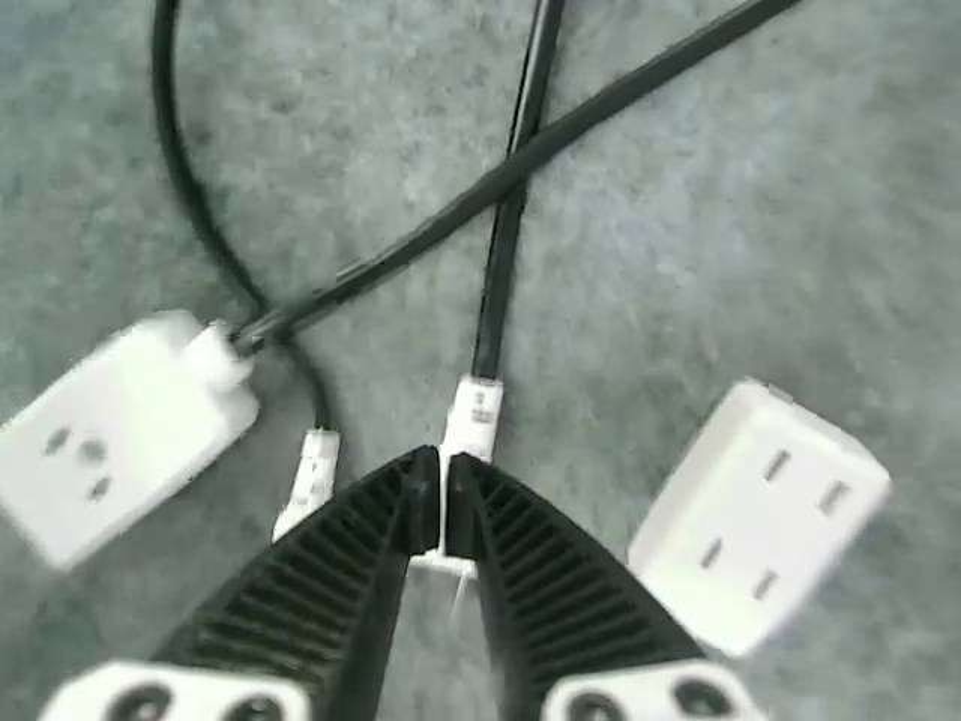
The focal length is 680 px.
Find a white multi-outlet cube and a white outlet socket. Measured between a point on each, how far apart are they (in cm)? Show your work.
White multi-outlet cube: at (760, 520), depth ≈ 13.9 cm
White outlet socket: at (120, 427), depth ≈ 14.0 cm
Gap across the image ≈ 13.1 cm
Depth gap = 14.0 - 13.9 = 0.1 cm
Distance = sqrt(gap across the image^2 + depth gap^2) = sqrt(13.1^2 + 0.1^2) = 13.1 cm
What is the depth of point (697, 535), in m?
0.14
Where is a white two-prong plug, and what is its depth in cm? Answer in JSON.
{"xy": [470, 412], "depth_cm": 15.7}
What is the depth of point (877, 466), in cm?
13.9
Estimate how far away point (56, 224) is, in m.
0.16
